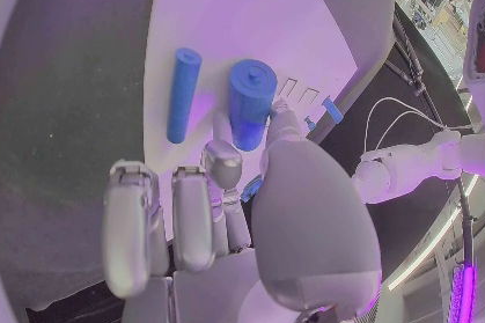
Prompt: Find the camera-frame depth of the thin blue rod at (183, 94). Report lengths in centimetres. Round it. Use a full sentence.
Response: In camera coordinates, the thin blue rod at (183, 94) has a depth of 8cm.

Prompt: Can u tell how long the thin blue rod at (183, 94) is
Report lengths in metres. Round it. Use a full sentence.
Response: The span of the thin blue rod at (183, 94) along its longest direction is 0.05m.

